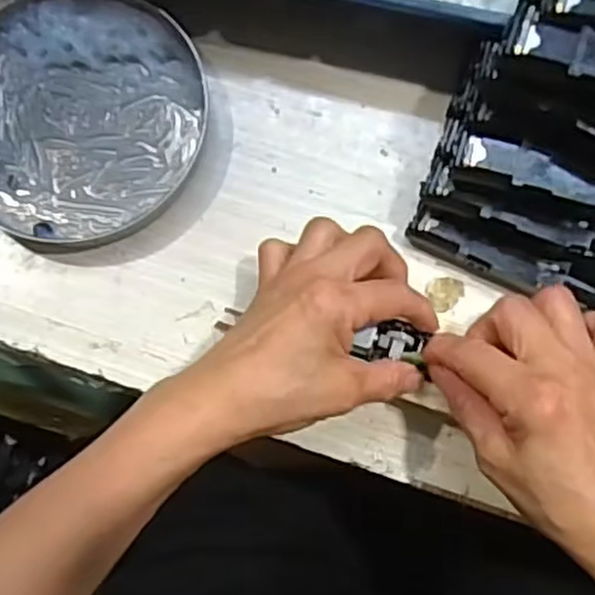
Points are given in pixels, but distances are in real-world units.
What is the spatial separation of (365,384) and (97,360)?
151 mm

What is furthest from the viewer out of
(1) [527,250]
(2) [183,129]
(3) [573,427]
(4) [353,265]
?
(2) [183,129]

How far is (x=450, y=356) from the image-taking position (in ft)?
1.075

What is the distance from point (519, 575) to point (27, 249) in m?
0.353

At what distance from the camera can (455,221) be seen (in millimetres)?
379

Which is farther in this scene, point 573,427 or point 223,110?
point 223,110

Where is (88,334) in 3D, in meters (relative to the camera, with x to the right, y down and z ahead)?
(-0.113, 0.020, 0.389)

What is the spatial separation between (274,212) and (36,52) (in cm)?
16.5

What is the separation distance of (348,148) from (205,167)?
79mm

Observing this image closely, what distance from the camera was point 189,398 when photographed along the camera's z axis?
0.993 ft

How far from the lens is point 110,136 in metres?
0.415

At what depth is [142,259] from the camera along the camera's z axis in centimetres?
39.8

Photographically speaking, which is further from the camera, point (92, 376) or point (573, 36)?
point (92, 376)

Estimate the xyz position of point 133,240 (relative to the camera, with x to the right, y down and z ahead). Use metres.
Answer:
(-0.090, -0.030, 0.400)

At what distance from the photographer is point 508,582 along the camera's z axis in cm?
44.7

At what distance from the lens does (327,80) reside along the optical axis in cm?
42.0

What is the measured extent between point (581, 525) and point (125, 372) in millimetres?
232

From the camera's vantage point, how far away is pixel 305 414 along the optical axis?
0.996 feet

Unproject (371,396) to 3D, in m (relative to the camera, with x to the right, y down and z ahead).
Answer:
(0.033, 0.044, 0.324)

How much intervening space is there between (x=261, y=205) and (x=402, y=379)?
128mm

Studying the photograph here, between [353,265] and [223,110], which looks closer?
[353,265]

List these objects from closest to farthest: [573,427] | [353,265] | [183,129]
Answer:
[573,427], [353,265], [183,129]

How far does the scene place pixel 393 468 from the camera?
0.369 m
